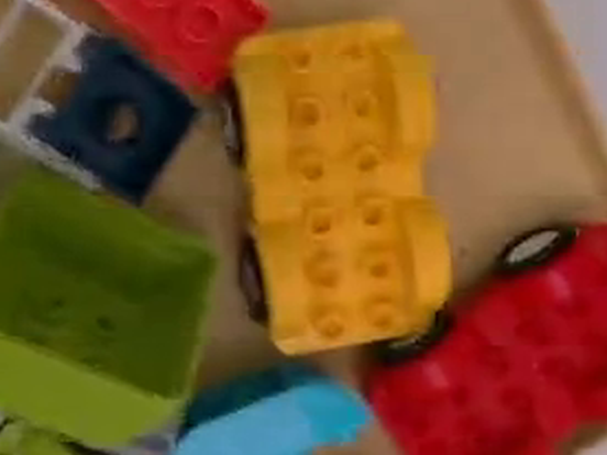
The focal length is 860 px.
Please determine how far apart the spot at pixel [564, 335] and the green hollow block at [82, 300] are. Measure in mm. 147 mm.
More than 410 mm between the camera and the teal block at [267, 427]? No.
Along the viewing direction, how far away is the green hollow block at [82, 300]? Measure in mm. 237 mm.
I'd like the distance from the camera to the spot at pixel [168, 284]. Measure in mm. 252 mm.
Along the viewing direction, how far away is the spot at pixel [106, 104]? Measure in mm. 221 mm.
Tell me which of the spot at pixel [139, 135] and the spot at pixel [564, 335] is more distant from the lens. The spot at pixel [564, 335].
